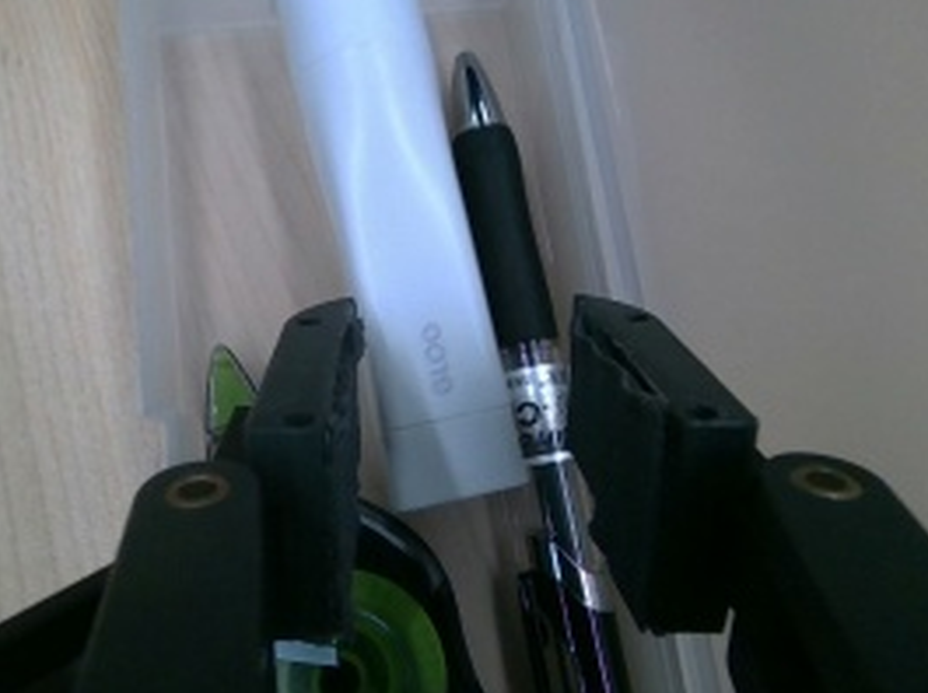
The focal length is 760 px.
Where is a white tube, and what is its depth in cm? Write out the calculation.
Pixel: (362, 75)
Endpoints: (337, 230), (460, 204)
Size in the image = sqrt((460 - 337)^2 + (230 - 204)^2) = 126 px
Real size: about 1.9 cm
Depth = focal length * real size / size in the image = 760 * 1.9 / 126 = 11.5 cm
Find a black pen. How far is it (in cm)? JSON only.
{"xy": [565, 600], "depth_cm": 11.7}
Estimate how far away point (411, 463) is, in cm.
10.6
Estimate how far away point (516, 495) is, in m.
0.131
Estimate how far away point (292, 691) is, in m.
0.107
